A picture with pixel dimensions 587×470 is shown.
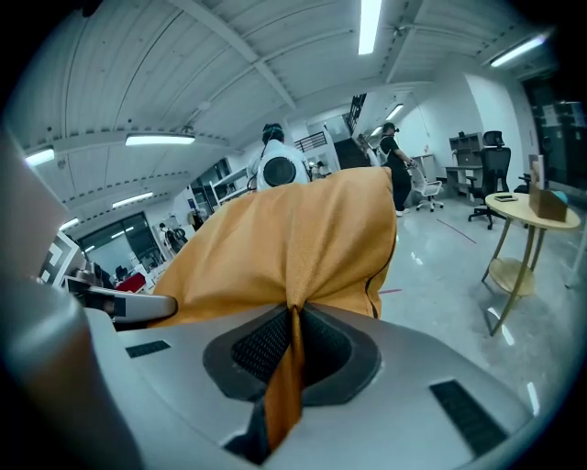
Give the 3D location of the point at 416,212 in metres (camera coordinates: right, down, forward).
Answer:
(2.295, -0.422, 2.101)

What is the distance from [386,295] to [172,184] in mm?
5712

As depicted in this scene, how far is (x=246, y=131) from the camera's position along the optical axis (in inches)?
111.51

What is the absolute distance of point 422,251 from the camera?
1.233 meters

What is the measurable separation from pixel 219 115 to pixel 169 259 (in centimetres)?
446.3

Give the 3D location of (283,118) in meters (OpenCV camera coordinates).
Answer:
(-0.235, -2.544, 2.524)

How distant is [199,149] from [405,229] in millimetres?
4504

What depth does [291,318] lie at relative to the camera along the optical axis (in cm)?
9.5

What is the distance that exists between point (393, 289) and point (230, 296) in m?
1.335

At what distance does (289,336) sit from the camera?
93mm

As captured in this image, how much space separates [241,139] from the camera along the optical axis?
2.967 metres

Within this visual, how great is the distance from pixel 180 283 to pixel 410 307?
4.214 ft

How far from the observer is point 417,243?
4.507 feet

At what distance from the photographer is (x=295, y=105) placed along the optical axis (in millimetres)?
2298

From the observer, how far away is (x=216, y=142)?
8.746 ft

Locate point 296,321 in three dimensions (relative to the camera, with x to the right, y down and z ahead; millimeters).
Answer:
(2, 64, 93)

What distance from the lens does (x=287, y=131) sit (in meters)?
2.677
